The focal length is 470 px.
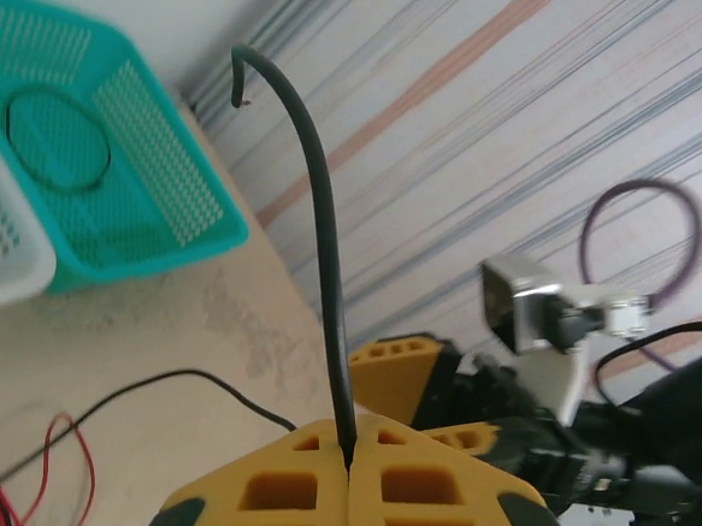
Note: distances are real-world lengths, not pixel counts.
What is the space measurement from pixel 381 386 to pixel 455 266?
0.547 m

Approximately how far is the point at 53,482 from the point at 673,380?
0.458m

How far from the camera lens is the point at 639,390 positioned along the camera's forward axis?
0.719 metres

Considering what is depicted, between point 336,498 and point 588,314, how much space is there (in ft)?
0.597

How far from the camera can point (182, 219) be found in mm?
633

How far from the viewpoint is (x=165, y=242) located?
629 millimetres

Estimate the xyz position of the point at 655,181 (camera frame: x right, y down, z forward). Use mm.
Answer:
(429, -115, 663)

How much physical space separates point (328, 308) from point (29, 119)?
2.104 ft

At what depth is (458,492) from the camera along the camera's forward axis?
0.064 m

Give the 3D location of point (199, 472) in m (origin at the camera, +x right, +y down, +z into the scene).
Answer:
(-0.163, 0.225, 0.497)

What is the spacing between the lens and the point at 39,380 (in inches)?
16.52

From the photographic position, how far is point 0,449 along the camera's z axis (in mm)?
371

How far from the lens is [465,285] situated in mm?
791

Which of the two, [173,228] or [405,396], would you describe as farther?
[173,228]

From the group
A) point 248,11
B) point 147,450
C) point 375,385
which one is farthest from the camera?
point 248,11

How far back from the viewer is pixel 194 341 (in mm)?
588

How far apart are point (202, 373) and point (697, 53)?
760 mm

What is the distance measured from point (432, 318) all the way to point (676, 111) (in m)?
0.462

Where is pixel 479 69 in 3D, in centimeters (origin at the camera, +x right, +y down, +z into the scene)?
(19.7, -29.7, 72.2)

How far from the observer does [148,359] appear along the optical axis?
0.522 metres

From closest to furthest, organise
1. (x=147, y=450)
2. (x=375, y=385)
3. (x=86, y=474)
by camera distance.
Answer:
1. (x=375, y=385)
2. (x=86, y=474)
3. (x=147, y=450)

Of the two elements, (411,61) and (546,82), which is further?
(411,61)

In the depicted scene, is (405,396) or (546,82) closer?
(405,396)
